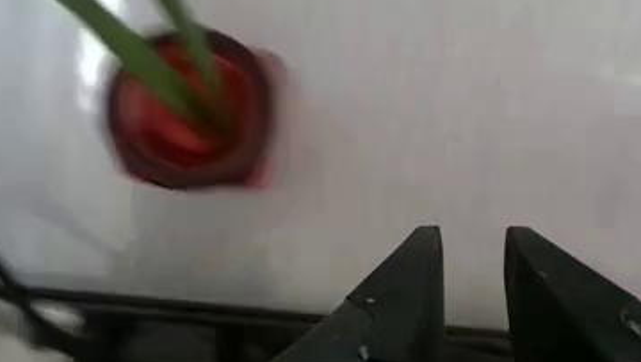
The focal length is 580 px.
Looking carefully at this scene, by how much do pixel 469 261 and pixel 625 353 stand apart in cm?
21.0

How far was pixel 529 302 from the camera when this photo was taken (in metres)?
0.083

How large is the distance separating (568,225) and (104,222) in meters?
0.205

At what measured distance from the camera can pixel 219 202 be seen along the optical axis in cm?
24.3

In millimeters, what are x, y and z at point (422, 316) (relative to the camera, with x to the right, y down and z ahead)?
(13, 17, 70)

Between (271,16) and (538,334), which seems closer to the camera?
(538,334)

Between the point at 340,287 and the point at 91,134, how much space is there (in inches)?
4.56

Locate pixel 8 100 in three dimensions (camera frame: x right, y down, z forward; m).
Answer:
(-0.111, -0.030, 0.229)

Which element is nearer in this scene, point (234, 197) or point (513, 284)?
point (513, 284)

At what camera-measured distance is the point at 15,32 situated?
0.227m

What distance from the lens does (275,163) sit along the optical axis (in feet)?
0.804

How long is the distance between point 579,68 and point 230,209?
0.174 meters

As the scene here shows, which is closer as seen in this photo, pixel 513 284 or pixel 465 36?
pixel 513 284

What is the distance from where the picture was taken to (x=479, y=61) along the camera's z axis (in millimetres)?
254

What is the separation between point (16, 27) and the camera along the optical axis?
0.227 meters

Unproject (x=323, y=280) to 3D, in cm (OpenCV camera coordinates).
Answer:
(0.2, 4.3, 25.3)

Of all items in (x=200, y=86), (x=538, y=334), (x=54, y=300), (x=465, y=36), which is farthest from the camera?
(x=465, y=36)

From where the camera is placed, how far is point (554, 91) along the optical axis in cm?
26.0

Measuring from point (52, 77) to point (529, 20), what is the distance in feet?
0.655

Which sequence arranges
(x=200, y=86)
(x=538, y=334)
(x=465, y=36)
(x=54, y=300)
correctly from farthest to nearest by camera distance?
(x=465, y=36)
(x=54, y=300)
(x=200, y=86)
(x=538, y=334)

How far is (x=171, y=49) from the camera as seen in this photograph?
0.690 feet

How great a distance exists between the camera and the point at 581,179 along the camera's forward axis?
0.267m

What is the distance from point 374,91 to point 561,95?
0.304 feet
